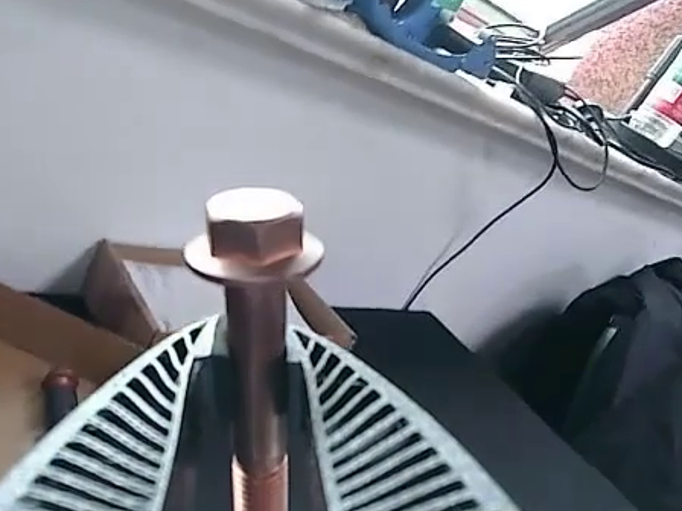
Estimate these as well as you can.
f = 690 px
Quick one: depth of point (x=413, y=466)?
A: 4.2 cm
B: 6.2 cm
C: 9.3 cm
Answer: C: 9.3 cm
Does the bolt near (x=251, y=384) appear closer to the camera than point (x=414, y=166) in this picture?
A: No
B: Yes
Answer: B: Yes
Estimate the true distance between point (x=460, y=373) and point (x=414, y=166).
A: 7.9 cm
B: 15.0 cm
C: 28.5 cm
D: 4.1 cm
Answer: C: 28.5 cm
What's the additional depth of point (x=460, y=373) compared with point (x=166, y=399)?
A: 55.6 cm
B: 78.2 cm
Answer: B: 78.2 cm
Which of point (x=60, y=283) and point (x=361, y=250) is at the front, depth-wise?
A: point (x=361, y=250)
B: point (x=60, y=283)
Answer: B: point (x=60, y=283)
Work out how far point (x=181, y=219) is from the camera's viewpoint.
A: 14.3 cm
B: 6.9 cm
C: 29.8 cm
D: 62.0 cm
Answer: D: 62.0 cm
